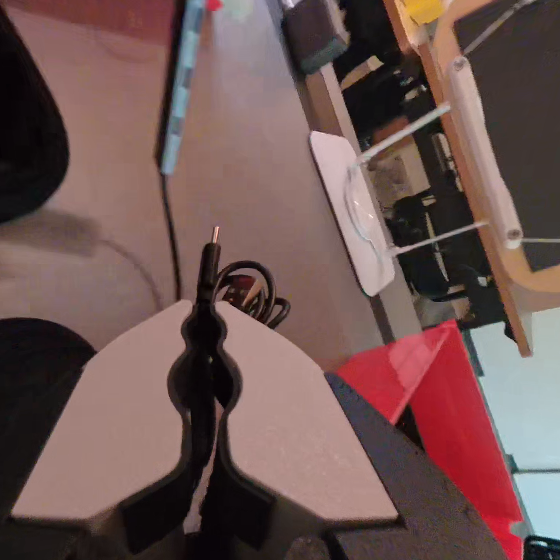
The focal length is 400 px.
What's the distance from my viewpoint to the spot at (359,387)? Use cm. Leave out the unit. 31.5
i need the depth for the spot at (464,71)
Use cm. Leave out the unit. 49.7
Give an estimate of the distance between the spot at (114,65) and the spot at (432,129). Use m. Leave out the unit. 1.700
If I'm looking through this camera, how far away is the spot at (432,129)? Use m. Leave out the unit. 1.787
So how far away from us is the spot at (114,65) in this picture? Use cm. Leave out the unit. 28.0
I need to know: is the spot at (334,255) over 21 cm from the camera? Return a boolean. true
